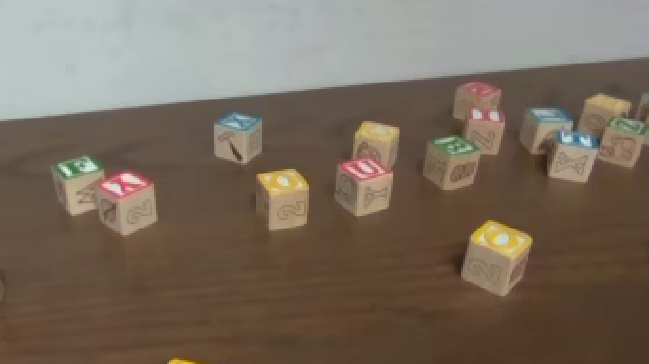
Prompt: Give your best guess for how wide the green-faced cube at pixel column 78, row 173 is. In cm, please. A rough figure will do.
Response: 3 cm.

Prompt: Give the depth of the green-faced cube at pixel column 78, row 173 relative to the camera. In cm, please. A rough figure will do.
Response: 44 cm.

